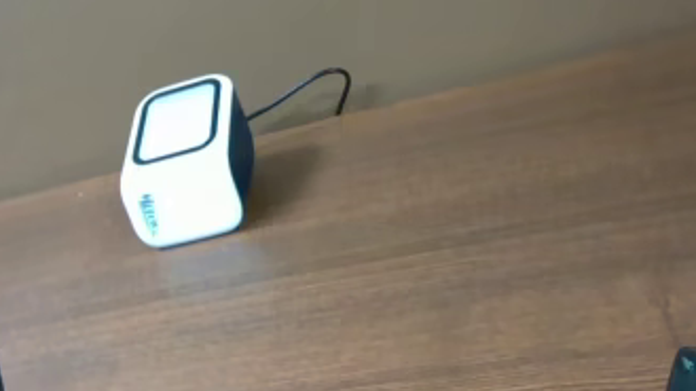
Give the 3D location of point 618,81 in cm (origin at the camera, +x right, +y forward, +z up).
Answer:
(21.2, 53.5, 9.0)

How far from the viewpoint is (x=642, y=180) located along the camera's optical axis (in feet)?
1.385

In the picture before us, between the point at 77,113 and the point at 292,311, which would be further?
the point at 77,113

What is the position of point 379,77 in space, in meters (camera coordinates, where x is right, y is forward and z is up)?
(0.030, 0.637, 0.112)

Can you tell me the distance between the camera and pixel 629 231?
0.389 metres

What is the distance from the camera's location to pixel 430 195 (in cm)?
48.0

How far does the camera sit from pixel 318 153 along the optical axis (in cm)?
59.3

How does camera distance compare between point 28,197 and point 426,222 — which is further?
point 28,197

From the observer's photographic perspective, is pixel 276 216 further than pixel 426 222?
Yes

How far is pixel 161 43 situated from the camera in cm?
63.6

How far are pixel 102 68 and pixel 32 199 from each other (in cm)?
16.5

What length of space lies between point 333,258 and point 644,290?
0.621ft

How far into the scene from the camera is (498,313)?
0.367 meters

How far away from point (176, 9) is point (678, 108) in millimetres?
427

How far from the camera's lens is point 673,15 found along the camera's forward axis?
58.5cm

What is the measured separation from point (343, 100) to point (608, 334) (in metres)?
0.377

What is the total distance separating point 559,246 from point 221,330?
207 mm

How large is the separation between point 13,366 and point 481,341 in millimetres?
311

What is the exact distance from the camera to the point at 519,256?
0.399 metres

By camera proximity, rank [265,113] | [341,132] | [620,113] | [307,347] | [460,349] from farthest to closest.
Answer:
[265,113] → [341,132] → [620,113] → [307,347] → [460,349]

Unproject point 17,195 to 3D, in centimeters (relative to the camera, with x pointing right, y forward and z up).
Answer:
(-36.1, 74.4, 0.1)

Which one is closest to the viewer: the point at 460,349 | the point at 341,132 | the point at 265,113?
the point at 460,349

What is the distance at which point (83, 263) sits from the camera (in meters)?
0.557
